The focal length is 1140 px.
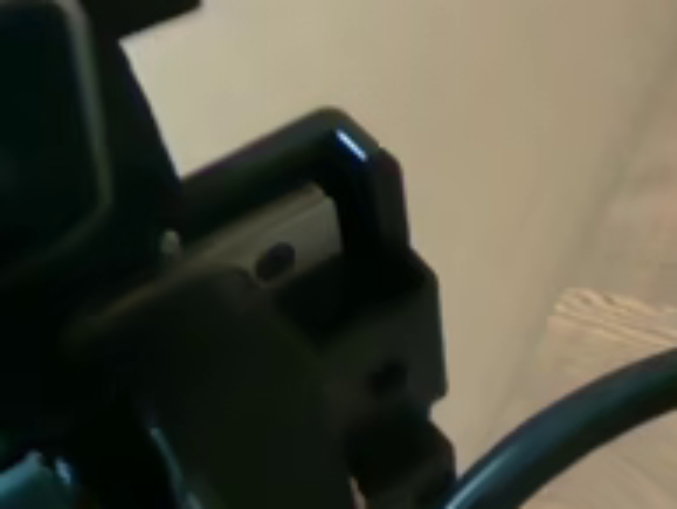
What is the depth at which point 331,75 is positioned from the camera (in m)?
1.076

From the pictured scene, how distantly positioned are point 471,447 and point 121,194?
103.8cm

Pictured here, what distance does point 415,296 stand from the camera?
15.6 cm

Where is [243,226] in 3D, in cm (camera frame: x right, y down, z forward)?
(-1.2, -0.3, 14.4)

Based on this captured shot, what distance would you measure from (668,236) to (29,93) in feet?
2.777

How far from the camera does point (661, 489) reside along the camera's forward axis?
0.701m

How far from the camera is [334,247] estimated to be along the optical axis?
150 mm

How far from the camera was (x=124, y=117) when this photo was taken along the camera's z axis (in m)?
0.104

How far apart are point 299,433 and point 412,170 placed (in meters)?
0.979

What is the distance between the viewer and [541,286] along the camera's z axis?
1.112 meters

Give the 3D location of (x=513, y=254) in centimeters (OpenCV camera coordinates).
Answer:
(17.1, 0.1, 110.9)

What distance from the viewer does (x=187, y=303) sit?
0.127 meters

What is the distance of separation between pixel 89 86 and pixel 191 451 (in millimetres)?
43

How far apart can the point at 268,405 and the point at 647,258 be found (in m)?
0.820

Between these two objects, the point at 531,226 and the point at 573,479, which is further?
the point at 531,226

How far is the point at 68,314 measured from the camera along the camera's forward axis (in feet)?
0.406

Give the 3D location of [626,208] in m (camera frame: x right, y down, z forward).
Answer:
(0.255, -0.039, 1.006)

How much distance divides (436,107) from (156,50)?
26.5 centimetres

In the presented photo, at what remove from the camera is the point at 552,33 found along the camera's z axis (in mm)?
1090
